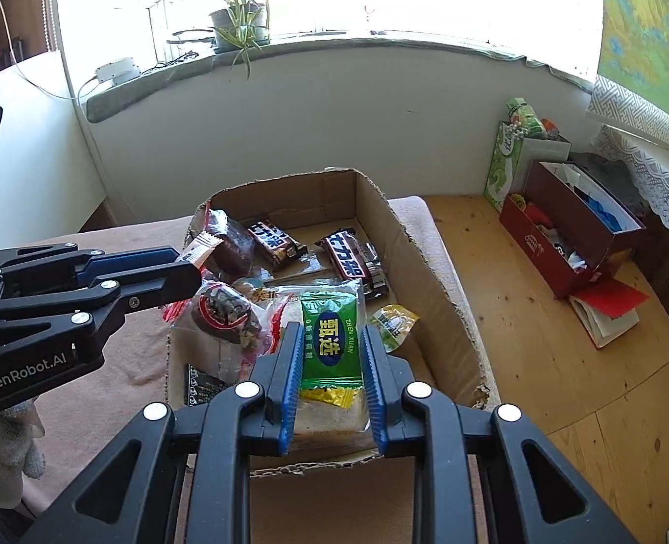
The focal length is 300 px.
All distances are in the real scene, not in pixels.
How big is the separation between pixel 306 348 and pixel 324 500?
115 mm

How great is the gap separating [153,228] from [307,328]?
34.8cm

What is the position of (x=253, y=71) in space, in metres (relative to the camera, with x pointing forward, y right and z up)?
(0.551, -0.180, 0.447)

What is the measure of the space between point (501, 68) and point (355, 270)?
27.93 inches

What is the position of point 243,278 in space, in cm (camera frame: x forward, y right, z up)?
(26.1, -8.1, -0.6)

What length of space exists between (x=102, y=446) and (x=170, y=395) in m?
0.123

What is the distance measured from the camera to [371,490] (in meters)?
0.151

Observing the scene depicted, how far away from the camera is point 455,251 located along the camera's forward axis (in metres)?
0.663

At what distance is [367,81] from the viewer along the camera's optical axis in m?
0.589

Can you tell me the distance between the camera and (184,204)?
78.0cm

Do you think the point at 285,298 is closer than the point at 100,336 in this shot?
No

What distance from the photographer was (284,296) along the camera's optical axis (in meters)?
0.205

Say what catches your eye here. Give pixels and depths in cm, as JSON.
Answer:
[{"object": "dark red box", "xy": [571, 226], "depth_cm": 51.5}, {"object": "green candy packet", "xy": [330, 338], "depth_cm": 12.0}, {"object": "green bag", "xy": [527, 119], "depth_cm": 56.1}, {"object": "wooden floor", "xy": [522, 338], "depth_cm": 48.5}, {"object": "plant", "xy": [239, 20], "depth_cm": 38.9}]

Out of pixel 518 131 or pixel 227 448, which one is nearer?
pixel 227 448

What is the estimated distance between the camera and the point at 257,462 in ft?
0.525

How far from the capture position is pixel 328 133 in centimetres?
67.8

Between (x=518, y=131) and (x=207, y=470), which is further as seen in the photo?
(x=518, y=131)

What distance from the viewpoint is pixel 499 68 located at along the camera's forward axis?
0.546m
